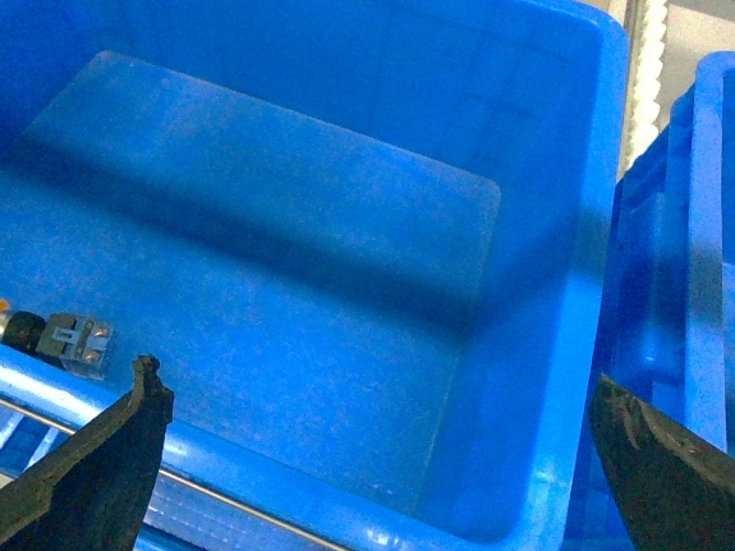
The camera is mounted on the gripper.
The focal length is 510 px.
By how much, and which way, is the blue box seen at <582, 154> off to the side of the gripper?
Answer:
right by 11.6 centimetres
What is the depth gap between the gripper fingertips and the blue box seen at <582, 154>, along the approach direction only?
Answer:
18.6 centimetres
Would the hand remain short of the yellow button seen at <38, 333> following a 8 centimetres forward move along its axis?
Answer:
yes
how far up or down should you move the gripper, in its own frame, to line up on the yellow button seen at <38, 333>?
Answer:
down by 11.3 centimetres
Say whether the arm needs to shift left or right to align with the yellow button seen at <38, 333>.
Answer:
left
